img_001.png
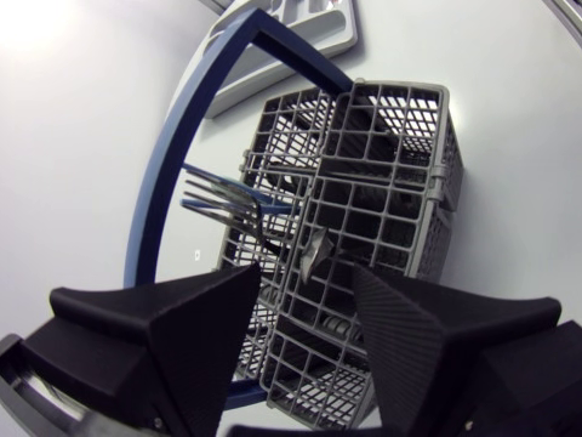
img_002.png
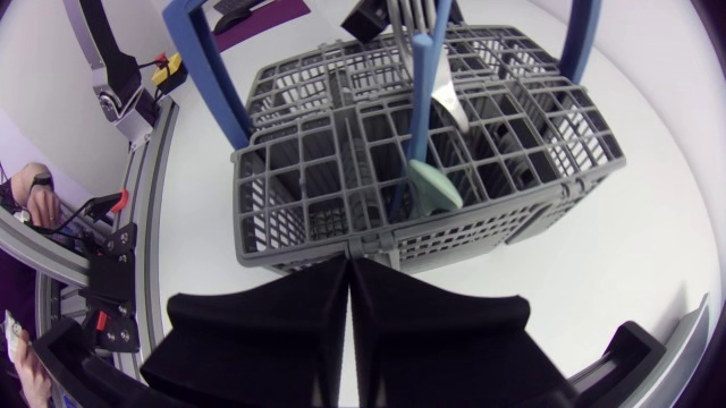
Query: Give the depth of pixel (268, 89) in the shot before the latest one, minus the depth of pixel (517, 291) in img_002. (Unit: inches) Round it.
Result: 10 inches
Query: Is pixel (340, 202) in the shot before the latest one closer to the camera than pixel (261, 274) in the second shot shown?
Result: yep
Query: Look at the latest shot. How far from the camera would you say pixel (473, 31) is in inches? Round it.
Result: 6 inches
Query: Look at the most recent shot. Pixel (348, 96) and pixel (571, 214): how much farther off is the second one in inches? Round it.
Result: 2 inches
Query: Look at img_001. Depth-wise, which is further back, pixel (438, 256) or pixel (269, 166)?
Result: pixel (269, 166)
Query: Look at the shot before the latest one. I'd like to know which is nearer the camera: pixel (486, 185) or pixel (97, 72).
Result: pixel (486, 185)
